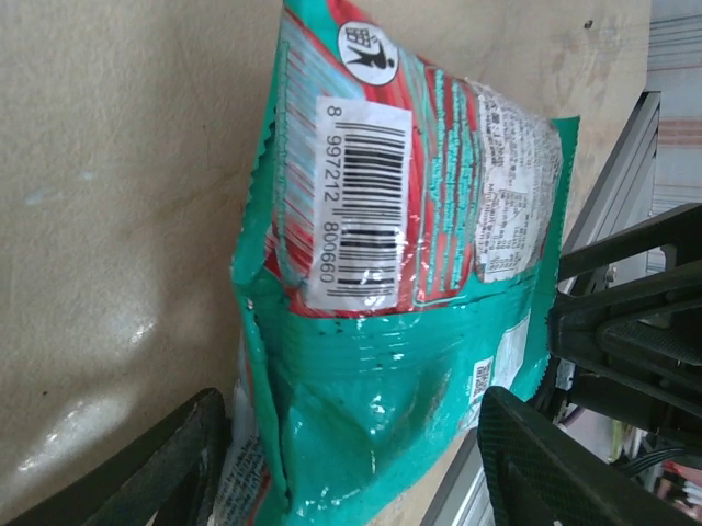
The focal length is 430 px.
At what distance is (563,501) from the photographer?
62 mm

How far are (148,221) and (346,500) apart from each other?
6.6 centimetres

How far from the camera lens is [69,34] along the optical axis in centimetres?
6.9

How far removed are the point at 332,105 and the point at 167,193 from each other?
39 mm

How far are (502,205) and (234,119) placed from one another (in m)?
0.065

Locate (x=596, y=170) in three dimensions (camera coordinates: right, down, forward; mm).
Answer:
(185, -67, 314)

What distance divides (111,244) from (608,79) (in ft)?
1.096

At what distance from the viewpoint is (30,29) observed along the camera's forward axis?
0.065 meters

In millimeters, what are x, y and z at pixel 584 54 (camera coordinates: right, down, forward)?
(139, -121, 248)

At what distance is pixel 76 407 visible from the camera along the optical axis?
0.080 m

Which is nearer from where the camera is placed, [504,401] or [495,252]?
[504,401]

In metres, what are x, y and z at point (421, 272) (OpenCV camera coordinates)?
(0.015, 0.002, 0.085)

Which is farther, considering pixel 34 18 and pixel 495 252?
pixel 495 252

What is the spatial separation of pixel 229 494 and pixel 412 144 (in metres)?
0.079

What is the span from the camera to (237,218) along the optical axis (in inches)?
3.87

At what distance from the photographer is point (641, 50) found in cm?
34.5

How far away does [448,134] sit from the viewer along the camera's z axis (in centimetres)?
8.4

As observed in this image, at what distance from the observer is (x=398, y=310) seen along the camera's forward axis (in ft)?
0.270

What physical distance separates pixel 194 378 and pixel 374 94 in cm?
7.3

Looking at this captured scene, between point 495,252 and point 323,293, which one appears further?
point 495,252

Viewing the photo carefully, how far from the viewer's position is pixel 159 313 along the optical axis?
0.089m
